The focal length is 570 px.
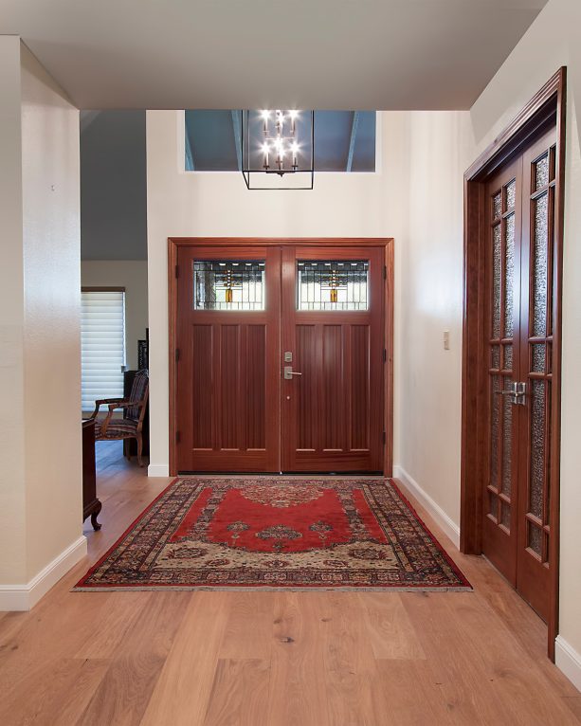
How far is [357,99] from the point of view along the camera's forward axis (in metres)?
2.89

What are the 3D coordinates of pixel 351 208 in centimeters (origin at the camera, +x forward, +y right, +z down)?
(507, 54, -139)

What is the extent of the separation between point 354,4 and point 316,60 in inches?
16.0

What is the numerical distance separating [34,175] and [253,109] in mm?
1174

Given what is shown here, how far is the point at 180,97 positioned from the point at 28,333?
1.42 m

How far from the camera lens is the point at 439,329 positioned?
3.72 m

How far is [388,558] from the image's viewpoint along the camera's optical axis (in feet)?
9.77

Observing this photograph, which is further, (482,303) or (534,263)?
(482,303)

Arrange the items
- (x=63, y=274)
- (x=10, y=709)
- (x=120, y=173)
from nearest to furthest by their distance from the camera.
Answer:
1. (x=10, y=709)
2. (x=63, y=274)
3. (x=120, y=173)

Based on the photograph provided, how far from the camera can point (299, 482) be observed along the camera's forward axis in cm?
477

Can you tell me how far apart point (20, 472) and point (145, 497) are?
6.50 feet

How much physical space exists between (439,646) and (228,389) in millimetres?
3292

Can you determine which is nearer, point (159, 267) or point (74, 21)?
point (74, 21)

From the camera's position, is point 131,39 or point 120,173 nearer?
point 131,39

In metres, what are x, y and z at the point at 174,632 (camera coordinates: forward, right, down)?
(2.22, -0.45, 1.06)

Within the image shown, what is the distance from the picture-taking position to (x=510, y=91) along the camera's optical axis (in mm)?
2473

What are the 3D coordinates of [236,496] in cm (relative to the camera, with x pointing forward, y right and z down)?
(430, -41, 101)

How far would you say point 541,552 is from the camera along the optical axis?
7.48ft

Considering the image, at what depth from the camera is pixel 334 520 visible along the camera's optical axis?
12.0 ft

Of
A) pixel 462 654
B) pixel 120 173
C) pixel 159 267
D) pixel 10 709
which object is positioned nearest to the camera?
pixel 10 709

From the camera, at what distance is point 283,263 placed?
5.10 metres

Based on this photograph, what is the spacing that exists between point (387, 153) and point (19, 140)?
137 inches

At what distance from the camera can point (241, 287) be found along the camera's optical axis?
5.13m
